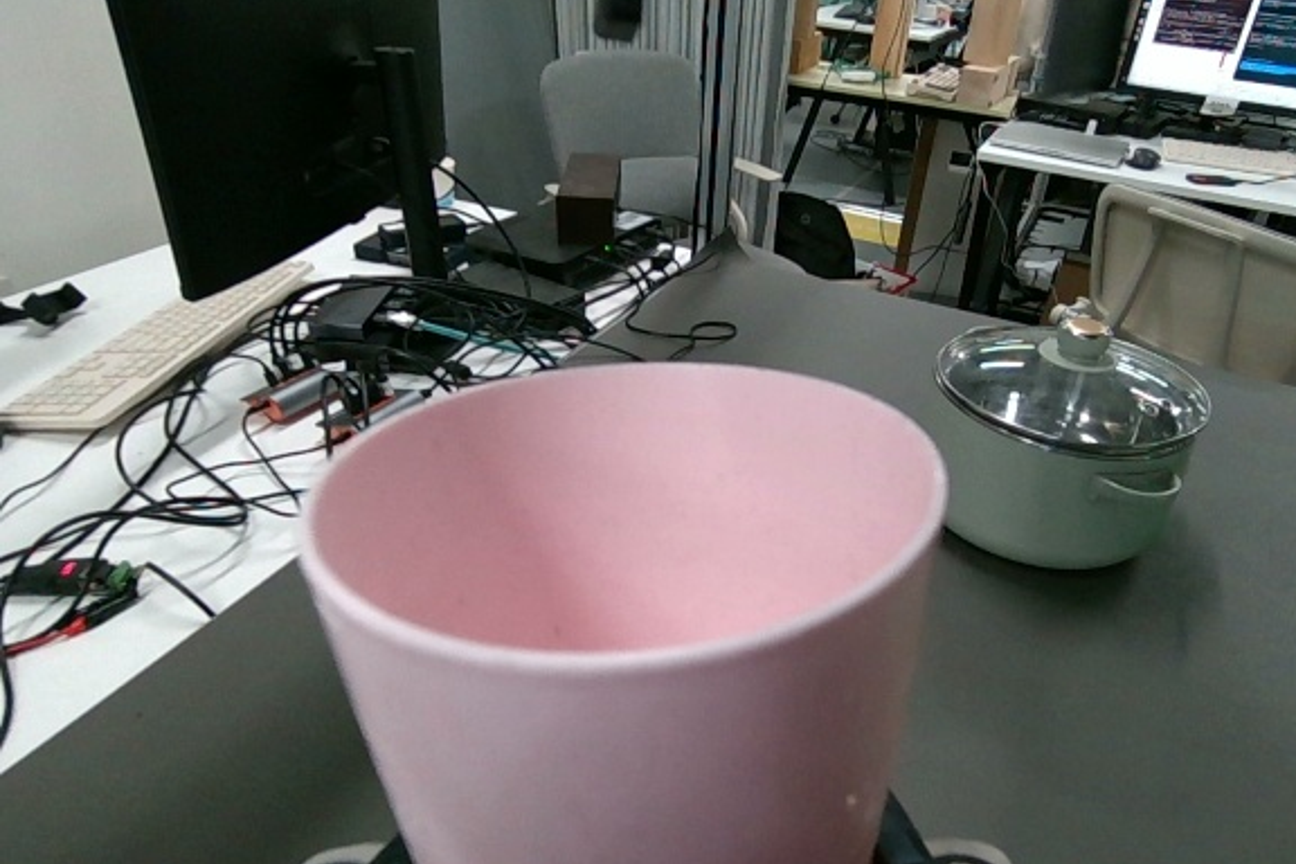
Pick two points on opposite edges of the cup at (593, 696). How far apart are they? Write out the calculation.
True size ≈ 5.7 cm
Edges: (349, 696), (903, 696)
Size in the image = 903 - 349 = 554 px
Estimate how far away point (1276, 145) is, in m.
2.259
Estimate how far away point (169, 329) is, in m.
1.016
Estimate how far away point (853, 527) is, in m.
0.122
